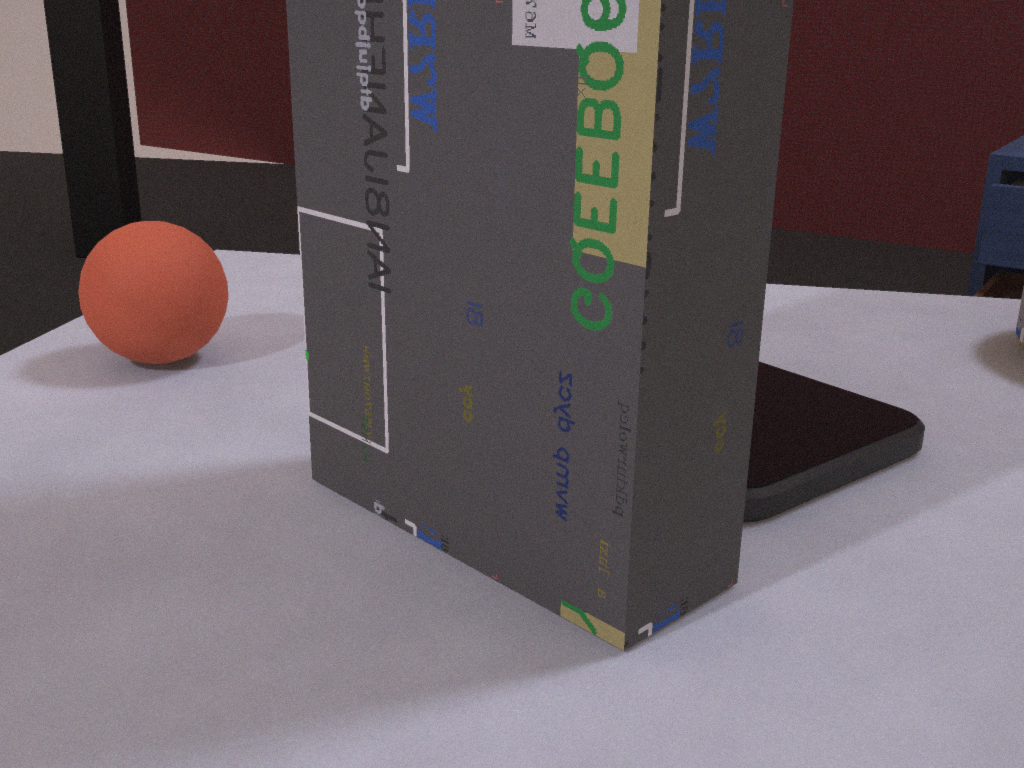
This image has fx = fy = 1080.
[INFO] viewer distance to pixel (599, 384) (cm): 17.8
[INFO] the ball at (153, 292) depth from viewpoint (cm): 30.6
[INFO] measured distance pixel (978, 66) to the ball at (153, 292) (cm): 331.0
